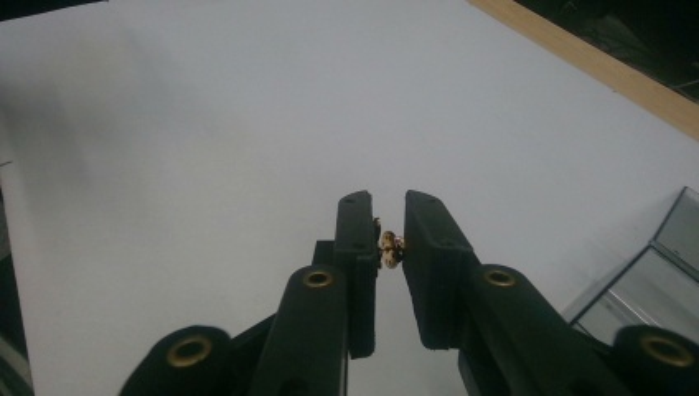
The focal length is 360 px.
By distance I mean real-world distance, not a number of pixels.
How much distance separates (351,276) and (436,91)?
303mm

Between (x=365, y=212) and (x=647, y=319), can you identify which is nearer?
(x=365, y=212)

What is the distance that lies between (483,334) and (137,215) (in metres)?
0.249

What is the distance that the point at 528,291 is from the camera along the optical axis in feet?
0.208

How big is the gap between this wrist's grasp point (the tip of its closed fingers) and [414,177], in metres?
0.172

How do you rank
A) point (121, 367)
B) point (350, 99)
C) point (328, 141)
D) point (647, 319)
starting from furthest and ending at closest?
1. point (350, 99)
2. point (328, 141)
3. point (647, 319)
4. point (121, 367)

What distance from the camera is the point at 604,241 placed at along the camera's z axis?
0.250m

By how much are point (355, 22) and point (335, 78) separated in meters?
0.109

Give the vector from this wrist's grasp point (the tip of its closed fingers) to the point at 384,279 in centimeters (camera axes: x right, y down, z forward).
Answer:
(1.4, 4.5, 11.4)

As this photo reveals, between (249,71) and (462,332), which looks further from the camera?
(249,71)

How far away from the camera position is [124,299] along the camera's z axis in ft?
0.689

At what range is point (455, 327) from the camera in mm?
75

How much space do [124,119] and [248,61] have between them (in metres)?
0.125

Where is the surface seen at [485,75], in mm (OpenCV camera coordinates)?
(137, -123, 359)

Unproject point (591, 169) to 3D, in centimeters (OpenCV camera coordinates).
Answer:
(19.7, -2.3, 28.9)

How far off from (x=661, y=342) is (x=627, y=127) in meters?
0.347

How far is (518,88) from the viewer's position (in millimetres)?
348

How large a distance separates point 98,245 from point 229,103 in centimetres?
15.5

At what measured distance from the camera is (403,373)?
195 millimetres

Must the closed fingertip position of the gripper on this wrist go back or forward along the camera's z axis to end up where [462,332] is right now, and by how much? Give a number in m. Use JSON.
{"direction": "back", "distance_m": 0.040}

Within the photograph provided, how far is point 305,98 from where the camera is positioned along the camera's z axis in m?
0.327

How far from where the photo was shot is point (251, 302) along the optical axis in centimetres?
21.3

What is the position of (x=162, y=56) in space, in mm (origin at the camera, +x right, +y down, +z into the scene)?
(-184, -139, 351)

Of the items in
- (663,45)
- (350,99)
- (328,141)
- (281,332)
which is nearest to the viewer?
(281,332)

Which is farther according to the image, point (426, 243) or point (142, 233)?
point (142, 233)

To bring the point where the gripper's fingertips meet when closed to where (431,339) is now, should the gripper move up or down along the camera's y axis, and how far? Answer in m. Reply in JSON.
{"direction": "down", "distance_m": 0.024}

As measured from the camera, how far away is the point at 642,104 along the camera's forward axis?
342 mm
